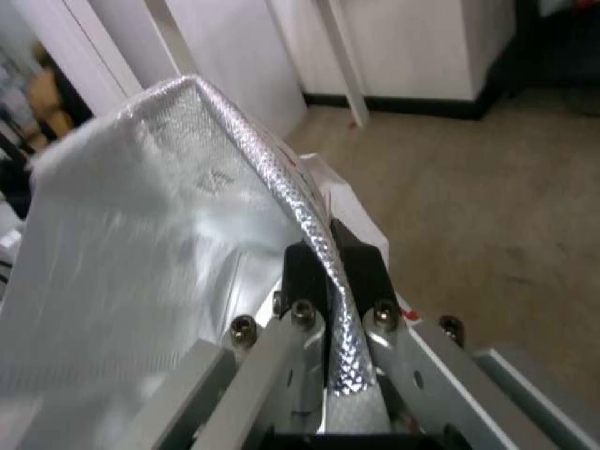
**Question:** From the camera's point of view, which is nearer: pixel column 291, row 100 or pixel column 354, row 64?
**Answer:** Pixel column 354, row 64.

**Question:** Checking: how far is pixel column 460, row 257 from my camera right now?
**Answer:** 684 mm.

**Question:** Which has the larger distance to the camera, pixel column 82, row 295 or pixel column 291, row 130?
**Answer:** Pixel column 291, row 130.

